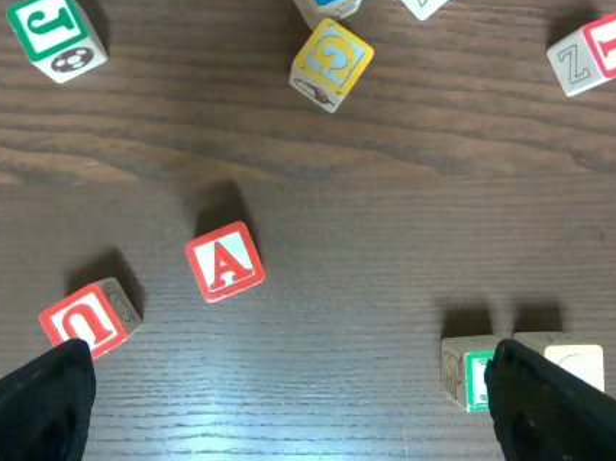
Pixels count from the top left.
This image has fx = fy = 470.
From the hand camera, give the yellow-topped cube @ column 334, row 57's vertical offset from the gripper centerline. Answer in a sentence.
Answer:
Seen from the wrist camera, the yellow-topped cube @ column 334, row 57 sits off the gripper axis vertically, at 3.4cm up.
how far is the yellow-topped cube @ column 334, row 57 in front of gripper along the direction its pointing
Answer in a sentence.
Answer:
The fingertips would draw even with the yellow-topped cube @ column 334, row 57 after a forward move of 16.3cm.
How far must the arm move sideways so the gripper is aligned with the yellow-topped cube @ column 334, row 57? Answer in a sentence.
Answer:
To line the gripper up with the yellow-topped cube @ column 334, row 57, it needs to move 2.3cm to the right.
